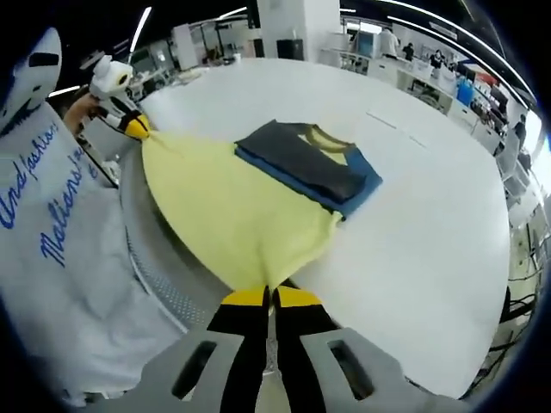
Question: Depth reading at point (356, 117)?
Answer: ~0.500 m

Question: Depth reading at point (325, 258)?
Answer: ~0.265 m

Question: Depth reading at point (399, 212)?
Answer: ~0.294 m

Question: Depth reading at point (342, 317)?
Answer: ~0.209 m

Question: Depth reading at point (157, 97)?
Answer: ~1.001 m

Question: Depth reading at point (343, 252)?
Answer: ~0.267 m

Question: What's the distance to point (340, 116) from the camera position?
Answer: ~0.504 m

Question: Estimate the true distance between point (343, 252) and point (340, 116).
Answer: ~0.445 m

